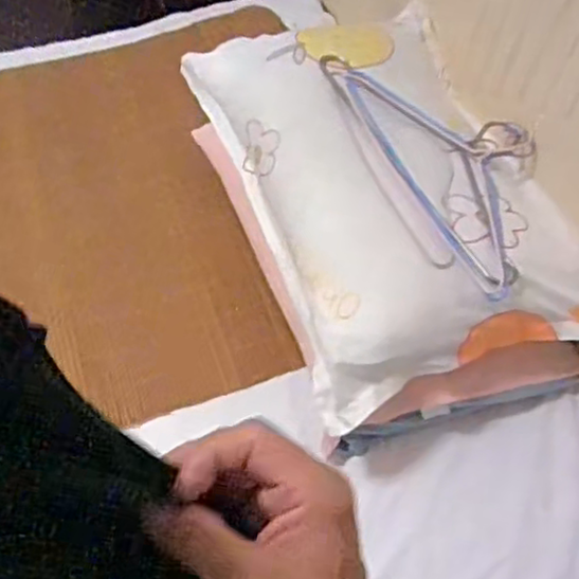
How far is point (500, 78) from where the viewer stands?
1111 mm

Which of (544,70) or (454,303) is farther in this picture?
(544,70)

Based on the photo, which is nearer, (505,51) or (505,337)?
(505,337)

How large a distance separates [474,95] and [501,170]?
0.558ft

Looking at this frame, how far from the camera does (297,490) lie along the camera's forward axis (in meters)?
0.318

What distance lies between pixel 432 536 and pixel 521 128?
592 mm

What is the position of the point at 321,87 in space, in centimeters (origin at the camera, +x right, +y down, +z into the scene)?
(4.8, -29.9, 107.8)

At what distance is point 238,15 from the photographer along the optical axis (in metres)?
1.728

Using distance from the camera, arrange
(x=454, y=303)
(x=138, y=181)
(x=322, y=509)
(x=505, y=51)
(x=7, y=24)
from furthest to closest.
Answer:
(x=7, y=24), (x=138, y=181), (x=505, y=51), (x=454, y=303), (x=322, y=509)

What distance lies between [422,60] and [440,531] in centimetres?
81.1

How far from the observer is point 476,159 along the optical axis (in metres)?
1.009

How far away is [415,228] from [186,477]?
0.653 metres

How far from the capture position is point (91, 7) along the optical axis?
96.35 inches

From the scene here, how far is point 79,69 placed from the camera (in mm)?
1724

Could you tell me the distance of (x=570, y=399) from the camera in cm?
99.9

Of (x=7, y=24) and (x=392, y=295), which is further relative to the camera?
(x=7, y=24)

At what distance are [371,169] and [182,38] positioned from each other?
957mm

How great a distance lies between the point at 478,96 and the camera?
3.825 ft

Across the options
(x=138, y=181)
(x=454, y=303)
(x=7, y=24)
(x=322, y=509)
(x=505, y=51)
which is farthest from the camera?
(x=7, y=24)

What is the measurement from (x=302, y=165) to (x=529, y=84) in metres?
0.359

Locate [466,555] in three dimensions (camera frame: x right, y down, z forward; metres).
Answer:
(0.219, 0.329, 0.873)

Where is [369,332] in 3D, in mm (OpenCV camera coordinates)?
(98, 53, 872)

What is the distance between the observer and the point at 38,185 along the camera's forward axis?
1770mm
